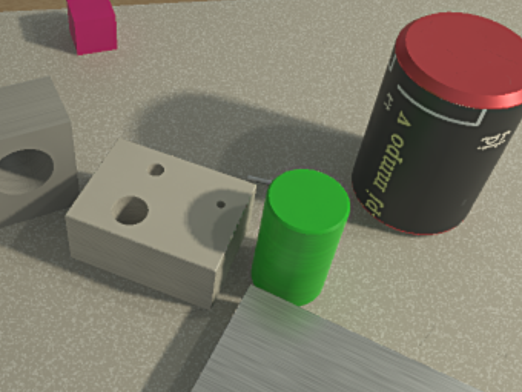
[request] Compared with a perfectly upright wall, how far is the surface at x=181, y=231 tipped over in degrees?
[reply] Approximately 90°
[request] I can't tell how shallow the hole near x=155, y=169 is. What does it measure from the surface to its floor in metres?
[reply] Approximately 0.007 m
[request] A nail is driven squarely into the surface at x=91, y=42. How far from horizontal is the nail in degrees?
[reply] Approximately 0°
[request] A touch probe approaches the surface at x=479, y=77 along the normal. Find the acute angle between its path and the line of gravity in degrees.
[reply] Approximately 0°
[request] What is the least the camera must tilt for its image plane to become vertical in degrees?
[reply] Approximately 50°
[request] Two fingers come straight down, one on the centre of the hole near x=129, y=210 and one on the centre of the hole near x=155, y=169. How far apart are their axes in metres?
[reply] Approximately 0.031 m
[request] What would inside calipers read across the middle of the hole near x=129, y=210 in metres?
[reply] Approximately 0.019 m
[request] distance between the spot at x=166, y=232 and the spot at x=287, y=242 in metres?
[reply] Approximately 0.063 m
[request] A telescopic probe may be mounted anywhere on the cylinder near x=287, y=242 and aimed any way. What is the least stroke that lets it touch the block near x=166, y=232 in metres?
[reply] Approximately 0.011 m
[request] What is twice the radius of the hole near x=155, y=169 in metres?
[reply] Approximately 0.010 m
